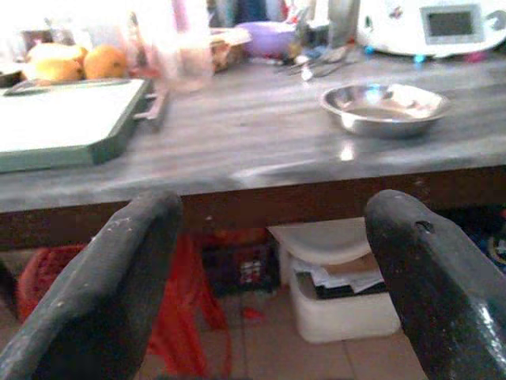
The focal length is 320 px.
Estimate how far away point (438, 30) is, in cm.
68.2
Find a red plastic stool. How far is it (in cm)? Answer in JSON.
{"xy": [175, 340], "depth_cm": 55.9}
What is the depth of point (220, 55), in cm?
63.4
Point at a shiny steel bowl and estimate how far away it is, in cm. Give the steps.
Position in the image: (394, 111)
Endpoints: (329, 111), (447, 111)
Span in the image = 447 - 329 = 118 px
Real span ~ 13.9 cm
Depth = focal length * real span / span in the image = 320 * 13.9 / 118 = 37.7 cm
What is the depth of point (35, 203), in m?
0.295
